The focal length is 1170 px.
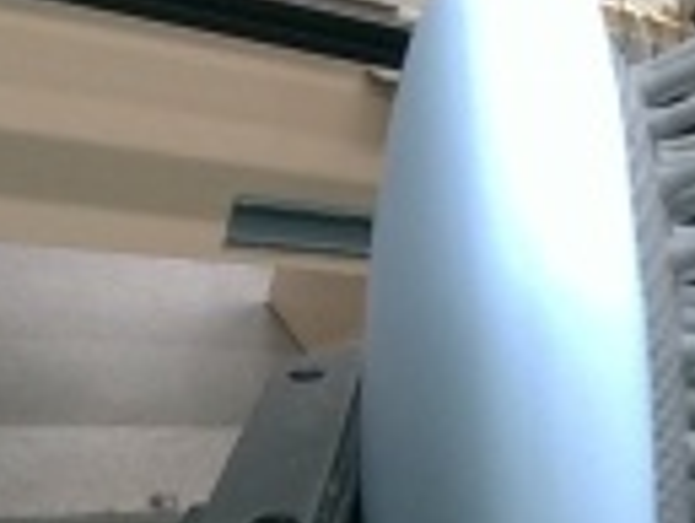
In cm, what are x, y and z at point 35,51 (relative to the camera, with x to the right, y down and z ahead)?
(-31.8, -21.4, 128.1)

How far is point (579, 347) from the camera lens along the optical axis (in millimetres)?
71

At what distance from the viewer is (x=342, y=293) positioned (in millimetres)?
1943

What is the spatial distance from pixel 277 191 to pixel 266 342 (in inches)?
24.19

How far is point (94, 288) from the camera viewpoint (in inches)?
80.59

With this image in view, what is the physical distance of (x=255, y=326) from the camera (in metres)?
2.084

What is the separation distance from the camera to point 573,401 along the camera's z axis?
0.070m

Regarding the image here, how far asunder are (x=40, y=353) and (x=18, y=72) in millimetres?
628

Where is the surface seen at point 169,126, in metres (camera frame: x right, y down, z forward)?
(-0.196, -0.149, 1.376)

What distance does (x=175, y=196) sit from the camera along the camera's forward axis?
1.430 m

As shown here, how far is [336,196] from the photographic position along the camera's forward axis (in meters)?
1.504

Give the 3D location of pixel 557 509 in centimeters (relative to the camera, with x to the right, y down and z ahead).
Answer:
(1.3, 1.5, 6.9)

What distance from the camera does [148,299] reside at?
205.9cm

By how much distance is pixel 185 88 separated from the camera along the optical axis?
4.459ft
